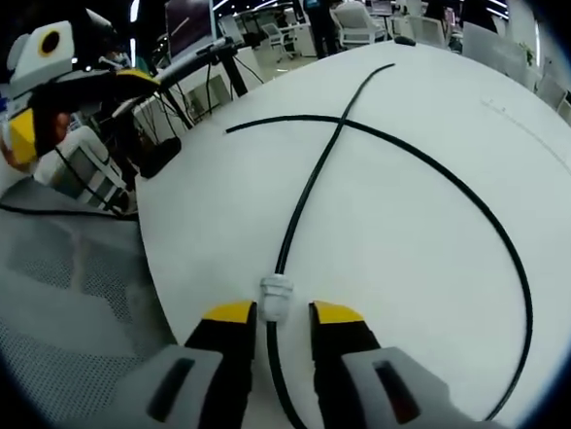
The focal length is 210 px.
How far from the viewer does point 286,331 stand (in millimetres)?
122

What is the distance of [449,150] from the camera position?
0.167m

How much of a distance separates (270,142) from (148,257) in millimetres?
210

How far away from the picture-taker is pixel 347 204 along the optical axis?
0.167 metres

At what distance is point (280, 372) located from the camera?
0.335 feet

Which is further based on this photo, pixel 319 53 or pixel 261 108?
pixel 319 53

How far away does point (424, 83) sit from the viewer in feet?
0.890

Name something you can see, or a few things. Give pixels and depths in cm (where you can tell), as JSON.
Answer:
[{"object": "tabletop", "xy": [394, 251], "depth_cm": 13.2}, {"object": "white cable gland", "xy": [275, 295]}]

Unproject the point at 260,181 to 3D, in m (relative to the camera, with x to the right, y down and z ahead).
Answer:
(-0.026, -0.035, 0.214)

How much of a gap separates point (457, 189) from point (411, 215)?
0.211 ft

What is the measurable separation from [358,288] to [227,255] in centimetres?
11.0

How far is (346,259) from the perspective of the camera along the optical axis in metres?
0.140

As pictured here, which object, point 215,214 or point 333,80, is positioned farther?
point 333,80

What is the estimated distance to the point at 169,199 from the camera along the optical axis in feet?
0.819

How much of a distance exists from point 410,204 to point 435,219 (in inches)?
1.02

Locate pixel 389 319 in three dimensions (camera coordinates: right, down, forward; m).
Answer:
(0.067, 0.067, 0.106)

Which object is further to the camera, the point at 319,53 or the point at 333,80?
the point at 319,53

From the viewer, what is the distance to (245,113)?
337mm
